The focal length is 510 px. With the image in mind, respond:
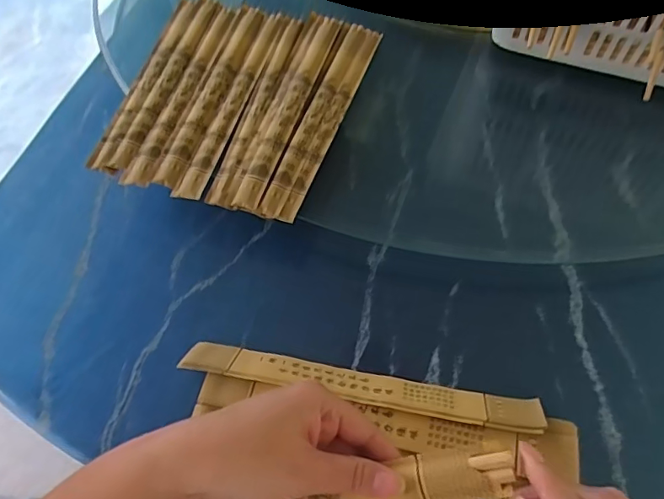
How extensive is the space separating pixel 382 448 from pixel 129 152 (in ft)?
1.14

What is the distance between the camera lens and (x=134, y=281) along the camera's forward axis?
0.43m

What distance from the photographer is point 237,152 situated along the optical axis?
0.46m

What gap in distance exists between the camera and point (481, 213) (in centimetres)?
46.7

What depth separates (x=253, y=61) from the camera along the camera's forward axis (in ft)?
1.74

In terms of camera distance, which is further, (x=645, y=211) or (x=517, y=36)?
(x=645, y=211)

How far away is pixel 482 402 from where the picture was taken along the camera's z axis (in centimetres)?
36.7

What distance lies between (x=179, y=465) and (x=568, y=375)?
292 millimetres

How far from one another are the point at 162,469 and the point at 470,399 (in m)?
0.22

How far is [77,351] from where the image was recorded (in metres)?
0.41

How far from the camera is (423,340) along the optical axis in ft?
1.33

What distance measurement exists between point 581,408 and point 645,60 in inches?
13.13

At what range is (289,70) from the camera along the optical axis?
51.4 centimetres

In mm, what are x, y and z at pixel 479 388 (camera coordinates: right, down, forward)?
(112, 105, 383)

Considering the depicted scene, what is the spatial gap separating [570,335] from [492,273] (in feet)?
0.25

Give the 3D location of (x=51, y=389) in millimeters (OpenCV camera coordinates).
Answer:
(-220, 109, 397)

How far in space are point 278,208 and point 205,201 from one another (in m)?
0.07

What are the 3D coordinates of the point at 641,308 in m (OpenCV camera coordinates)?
(0.253, 0.049, 0.414)

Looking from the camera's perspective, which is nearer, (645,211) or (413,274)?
(413,274)

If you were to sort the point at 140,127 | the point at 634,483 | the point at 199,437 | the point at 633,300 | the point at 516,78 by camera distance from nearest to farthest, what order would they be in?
the point at 199,437 < the point at 634,483 < the point at 633,300 < the point at 140,127 < the point at 516,78

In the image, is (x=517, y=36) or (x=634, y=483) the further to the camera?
(x=517, y=36)

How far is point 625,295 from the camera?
42.1 cm

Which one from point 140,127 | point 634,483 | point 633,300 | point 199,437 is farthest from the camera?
point 140,127
